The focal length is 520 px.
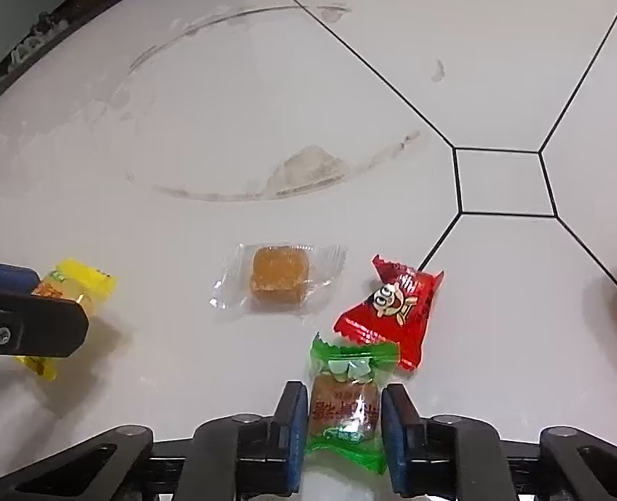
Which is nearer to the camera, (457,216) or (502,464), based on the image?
(502,464)

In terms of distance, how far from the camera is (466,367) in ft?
0.588

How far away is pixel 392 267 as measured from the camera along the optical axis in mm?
186

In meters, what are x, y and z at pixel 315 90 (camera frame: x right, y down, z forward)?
(0.004, -0.093, 0.298)

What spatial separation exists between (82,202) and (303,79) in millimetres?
147

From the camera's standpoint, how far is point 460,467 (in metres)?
0.075

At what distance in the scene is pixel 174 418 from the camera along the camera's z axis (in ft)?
0.586

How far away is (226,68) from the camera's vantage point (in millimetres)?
327

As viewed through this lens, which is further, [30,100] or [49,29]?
[49,29]

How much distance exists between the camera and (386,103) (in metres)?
0.284

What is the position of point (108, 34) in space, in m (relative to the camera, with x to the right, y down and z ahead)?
(-0.170, -0.181, 0.396)

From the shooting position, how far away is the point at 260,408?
178mm

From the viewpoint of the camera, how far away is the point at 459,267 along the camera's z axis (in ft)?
0.680

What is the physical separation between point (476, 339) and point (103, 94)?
11.14 inches

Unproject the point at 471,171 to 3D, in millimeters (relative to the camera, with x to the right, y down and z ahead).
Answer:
(77, -38, 242)

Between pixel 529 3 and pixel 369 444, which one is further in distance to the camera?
pixel 529 3

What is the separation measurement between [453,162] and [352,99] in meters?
0.075

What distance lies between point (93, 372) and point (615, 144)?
0.913 ft

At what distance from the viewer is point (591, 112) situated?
10.54 inches

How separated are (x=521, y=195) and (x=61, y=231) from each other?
0.735 feet

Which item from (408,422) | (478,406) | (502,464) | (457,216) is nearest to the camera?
(502,464)

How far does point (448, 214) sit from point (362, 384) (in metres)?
0.105

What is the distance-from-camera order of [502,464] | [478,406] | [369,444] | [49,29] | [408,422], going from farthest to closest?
[49,29], [478,406], [369,444], [408,422], [502,464]
